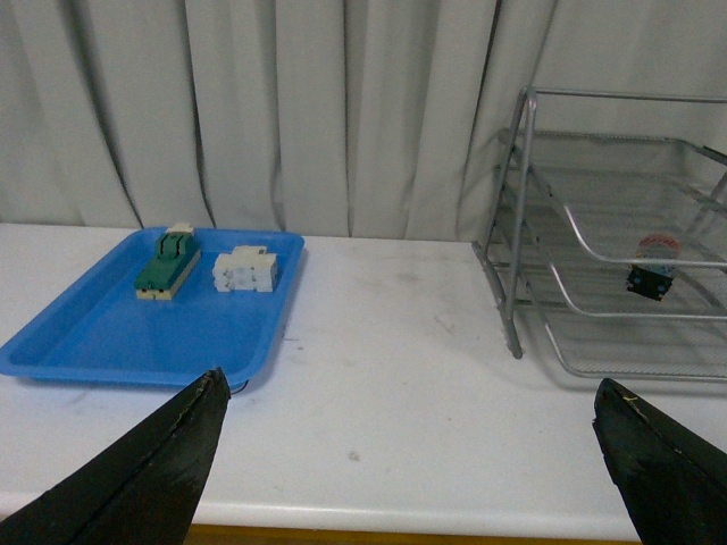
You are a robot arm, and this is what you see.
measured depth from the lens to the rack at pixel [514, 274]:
52.8 centimetres.
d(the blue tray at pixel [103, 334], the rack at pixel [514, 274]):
48.2 centimetres.
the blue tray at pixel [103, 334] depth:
52.4 centimetres.
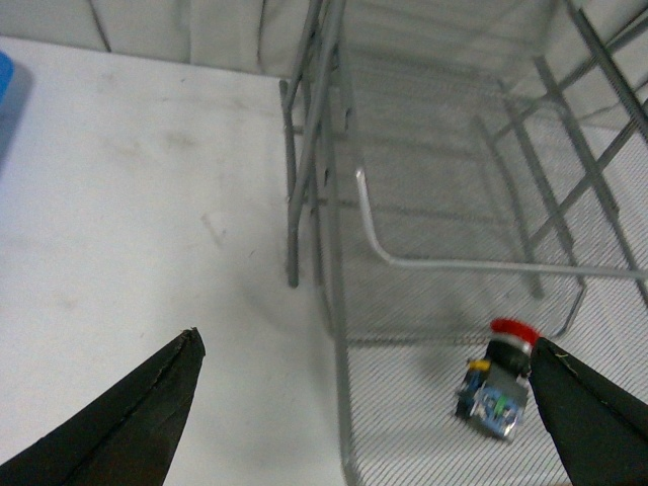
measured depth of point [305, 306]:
37.7 centimetres.
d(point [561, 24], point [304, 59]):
25.8 centimetres.
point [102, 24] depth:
41.4 centimetres.
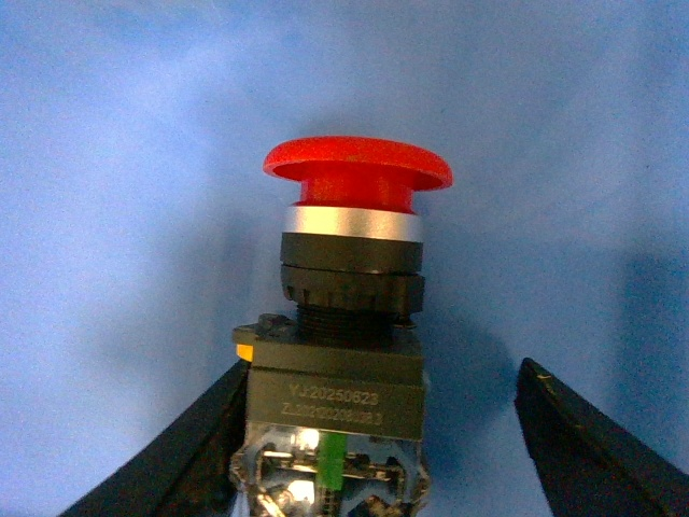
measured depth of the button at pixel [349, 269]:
7.9 centimetres.
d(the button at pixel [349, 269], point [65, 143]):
9.5 centimetres.
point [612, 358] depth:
10.7 centimetres.
